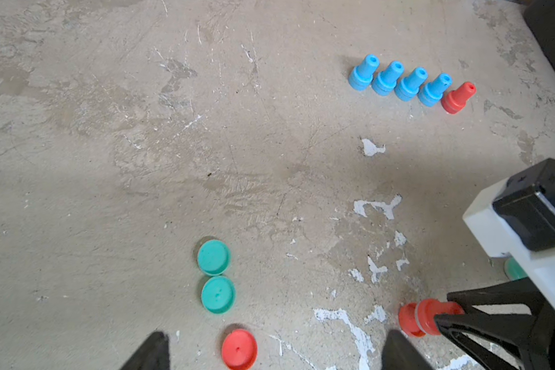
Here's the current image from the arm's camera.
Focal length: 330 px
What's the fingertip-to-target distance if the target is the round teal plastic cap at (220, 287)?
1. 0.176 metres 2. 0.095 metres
1
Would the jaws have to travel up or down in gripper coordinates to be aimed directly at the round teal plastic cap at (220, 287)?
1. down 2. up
1
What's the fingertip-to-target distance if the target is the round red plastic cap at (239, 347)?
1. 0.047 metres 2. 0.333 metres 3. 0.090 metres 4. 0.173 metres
4
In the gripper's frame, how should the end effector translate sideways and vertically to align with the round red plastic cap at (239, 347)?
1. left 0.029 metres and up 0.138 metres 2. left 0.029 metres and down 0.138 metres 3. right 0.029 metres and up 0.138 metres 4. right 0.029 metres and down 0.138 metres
2
